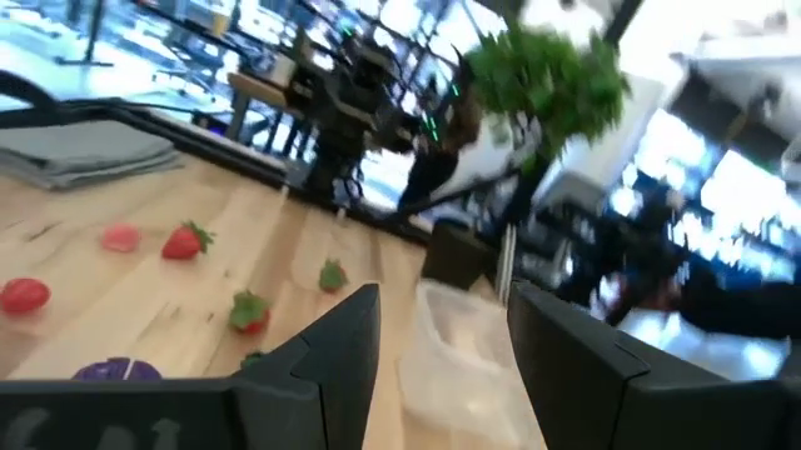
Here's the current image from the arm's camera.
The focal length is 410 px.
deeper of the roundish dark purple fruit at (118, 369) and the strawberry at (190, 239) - the strawberry
